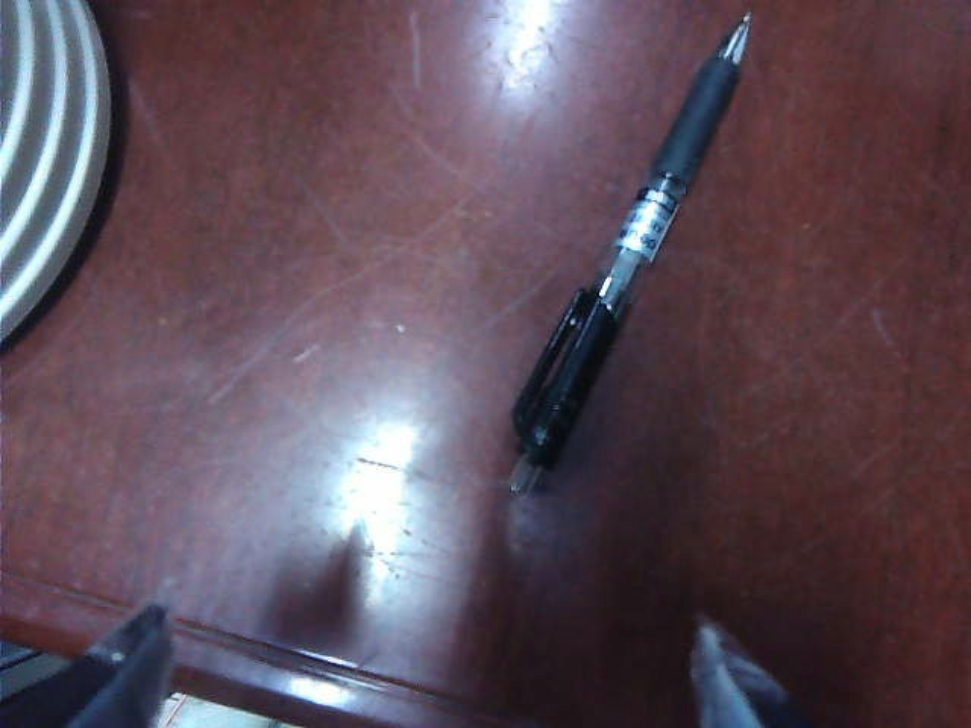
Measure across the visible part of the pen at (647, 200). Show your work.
Real size ≈ 14.3 cm
Endpoints: (509, 486), (728, 34)
Size in the image = √((728 - 509)² + (486 - 34)²) = 502 px
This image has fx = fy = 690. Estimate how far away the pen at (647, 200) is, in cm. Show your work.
Depth = focal length · real size / size in the image = 690 · 14.3 / 502 = 19.7 cm
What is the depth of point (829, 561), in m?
0.178
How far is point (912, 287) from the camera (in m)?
0.189
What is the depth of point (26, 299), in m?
0.176
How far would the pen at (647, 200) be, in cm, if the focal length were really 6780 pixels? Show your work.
Depth = focal length · real size / size in the image = 6780 · 14.3 / 502 = 193.1 cm
